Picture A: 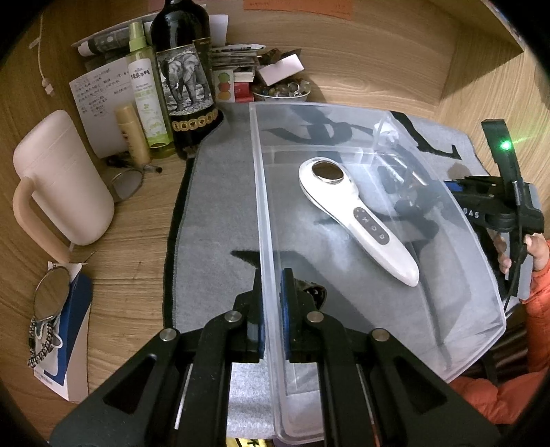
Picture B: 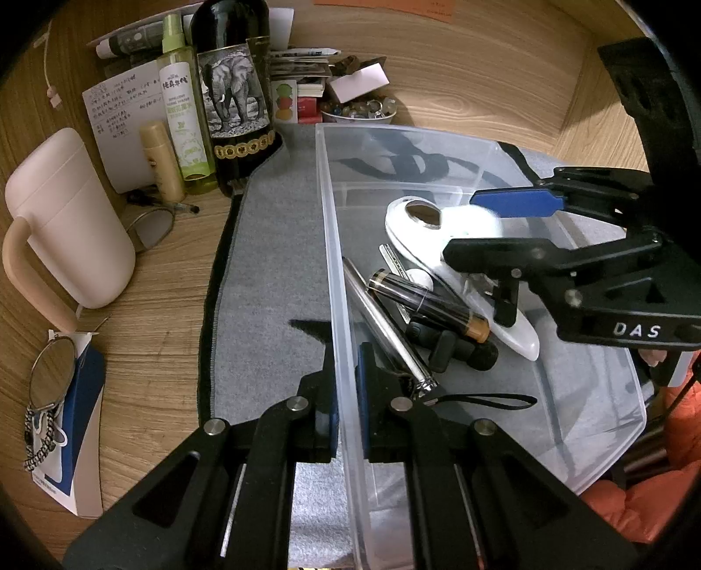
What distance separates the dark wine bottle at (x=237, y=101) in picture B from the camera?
roughly 0.174 m

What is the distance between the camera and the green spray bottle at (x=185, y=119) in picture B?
roughly 0.192 m

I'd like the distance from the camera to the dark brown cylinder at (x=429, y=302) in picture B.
roughly 0.152 m

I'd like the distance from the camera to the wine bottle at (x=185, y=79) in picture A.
roughly 0.177 m

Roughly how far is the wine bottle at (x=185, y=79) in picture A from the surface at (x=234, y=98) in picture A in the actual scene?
roughly 0.118 m

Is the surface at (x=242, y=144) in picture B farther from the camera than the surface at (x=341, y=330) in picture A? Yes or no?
yes

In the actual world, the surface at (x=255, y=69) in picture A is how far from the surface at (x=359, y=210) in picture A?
roughly 0.261 m

